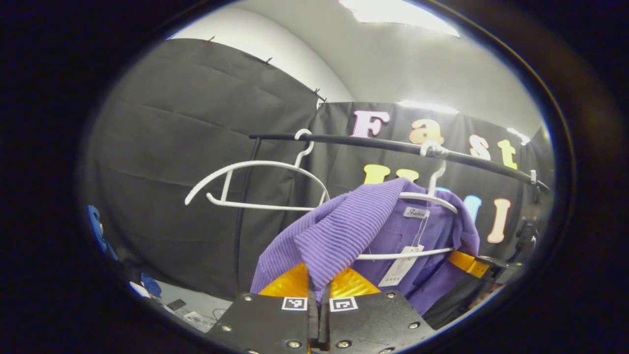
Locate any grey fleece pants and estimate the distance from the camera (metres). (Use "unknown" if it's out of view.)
unknown

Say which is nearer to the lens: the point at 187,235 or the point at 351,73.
The point at 187,235, it seems.

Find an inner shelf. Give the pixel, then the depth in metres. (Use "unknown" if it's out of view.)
unknown

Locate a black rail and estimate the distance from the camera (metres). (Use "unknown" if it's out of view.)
373,142, 0.274 meters

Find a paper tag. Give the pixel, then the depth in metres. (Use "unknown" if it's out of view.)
399,265, 0.180 meters

